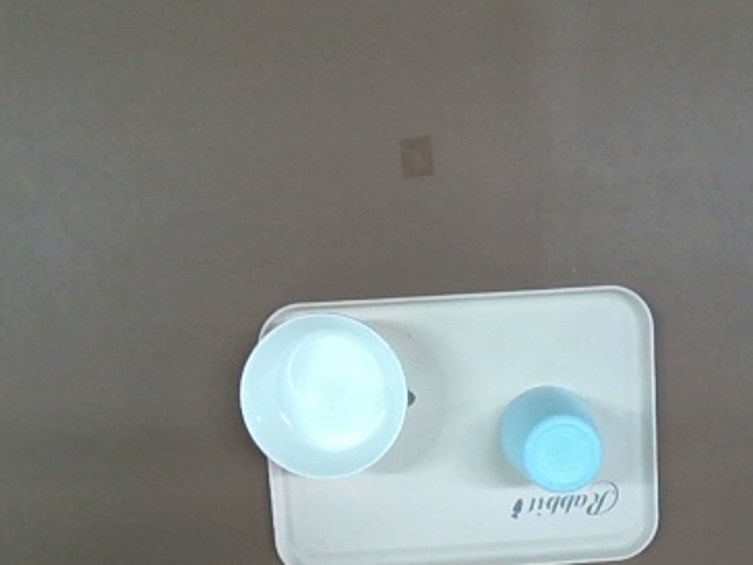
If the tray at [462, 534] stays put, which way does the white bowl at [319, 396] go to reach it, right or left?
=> right
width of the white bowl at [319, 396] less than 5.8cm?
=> nope
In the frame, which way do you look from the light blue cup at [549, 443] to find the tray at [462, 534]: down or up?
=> down
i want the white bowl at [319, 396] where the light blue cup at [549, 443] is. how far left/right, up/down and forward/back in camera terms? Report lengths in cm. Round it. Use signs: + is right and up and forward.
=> [+17, -3, -7]
